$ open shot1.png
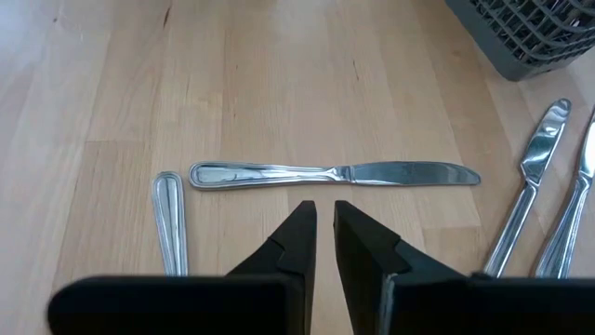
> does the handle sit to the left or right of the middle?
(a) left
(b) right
(a) left
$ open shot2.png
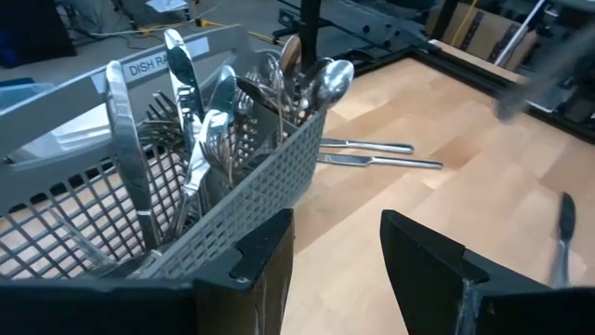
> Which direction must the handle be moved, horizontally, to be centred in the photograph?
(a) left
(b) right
(a) left
